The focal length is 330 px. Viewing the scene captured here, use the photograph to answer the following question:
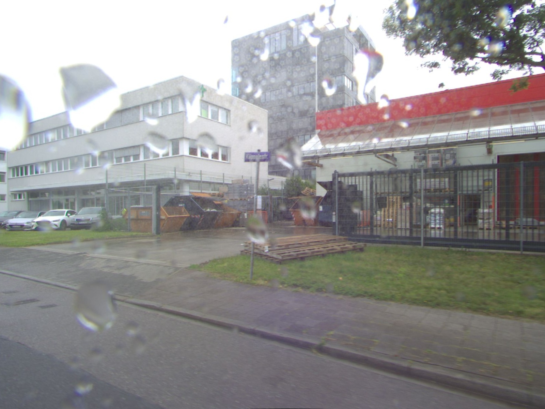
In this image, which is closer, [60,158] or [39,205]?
[60,158]

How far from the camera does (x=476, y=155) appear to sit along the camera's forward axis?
21498 mm

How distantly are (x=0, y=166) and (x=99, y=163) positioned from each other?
3615 centimetres

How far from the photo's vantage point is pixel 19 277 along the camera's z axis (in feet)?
27.9

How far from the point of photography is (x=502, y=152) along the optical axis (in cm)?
2068

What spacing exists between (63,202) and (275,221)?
26.5 metres

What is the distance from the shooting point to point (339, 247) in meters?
10.6

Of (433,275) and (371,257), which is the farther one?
(371,257)

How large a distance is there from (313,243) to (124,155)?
29386 mm

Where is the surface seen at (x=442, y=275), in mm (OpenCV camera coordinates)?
(3608, 1435, 6904)

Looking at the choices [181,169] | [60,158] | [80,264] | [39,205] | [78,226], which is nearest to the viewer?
[80,264]

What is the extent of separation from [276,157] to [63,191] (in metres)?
40.9

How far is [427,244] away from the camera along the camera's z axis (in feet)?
33.4

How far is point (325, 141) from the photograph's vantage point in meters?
27.7

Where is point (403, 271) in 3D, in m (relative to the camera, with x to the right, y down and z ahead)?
(2.94, 1.43, 7.32)

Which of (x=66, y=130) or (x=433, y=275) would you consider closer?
(x=433, y=275)

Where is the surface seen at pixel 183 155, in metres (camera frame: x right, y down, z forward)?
(-7.63, -4.03, 29.25)

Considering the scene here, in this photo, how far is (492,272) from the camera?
683cm

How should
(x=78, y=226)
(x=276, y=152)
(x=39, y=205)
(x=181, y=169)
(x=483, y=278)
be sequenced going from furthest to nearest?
(x=276, y=152) → (x=39, y=205) → (x=181, y=169) → (x=78, y=226) → (x=483, y=278)

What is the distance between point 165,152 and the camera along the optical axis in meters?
34.9

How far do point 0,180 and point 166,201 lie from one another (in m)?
53.8

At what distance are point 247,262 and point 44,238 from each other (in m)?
12.9

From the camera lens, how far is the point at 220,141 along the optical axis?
3296cm
